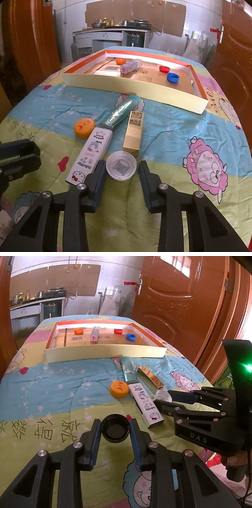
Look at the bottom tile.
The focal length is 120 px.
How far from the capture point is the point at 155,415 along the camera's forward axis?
0.522 feet

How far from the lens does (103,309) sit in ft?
4.713

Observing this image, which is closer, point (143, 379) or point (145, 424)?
point (145, 424)

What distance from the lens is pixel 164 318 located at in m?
0.748

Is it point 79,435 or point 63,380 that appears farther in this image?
point 63,380

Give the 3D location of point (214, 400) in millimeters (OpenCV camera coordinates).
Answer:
(134, 25, 142)

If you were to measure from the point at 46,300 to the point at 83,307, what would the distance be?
76.0 cm

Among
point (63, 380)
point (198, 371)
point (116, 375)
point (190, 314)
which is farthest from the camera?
point (190, 314)

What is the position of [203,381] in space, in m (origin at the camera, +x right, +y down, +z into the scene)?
(0.230, -0.006, 0.301)

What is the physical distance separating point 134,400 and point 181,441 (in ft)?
0.319

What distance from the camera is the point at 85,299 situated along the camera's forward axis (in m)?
1.620

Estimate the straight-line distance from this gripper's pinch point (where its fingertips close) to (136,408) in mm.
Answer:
56

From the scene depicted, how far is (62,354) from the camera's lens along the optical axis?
8.16 inches

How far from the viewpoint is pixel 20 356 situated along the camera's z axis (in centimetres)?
19.8

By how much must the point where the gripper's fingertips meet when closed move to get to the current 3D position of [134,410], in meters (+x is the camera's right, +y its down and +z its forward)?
(0.023, -0.003, 0.044)

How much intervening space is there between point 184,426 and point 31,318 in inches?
84.44

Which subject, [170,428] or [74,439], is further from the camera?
[170,428]

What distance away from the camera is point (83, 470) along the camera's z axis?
0.195ft

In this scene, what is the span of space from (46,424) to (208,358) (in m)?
0.746

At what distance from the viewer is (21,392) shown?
0.446 feet

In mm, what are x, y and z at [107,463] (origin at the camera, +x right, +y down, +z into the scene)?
(-19, 88, 106)

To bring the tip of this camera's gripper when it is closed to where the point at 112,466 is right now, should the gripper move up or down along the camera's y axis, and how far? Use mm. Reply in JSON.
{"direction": "down", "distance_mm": 46}

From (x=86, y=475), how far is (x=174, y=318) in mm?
867

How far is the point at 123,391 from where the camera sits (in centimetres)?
17.9

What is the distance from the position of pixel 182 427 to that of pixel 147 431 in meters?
0.055

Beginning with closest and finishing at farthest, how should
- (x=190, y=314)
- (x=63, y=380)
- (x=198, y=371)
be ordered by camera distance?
(x=63, y=380)
(x=198, y=371)
(x=190, y=314)

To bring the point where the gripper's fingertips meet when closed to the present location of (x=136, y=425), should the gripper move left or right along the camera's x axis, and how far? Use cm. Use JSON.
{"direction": "right", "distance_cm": 2.1}
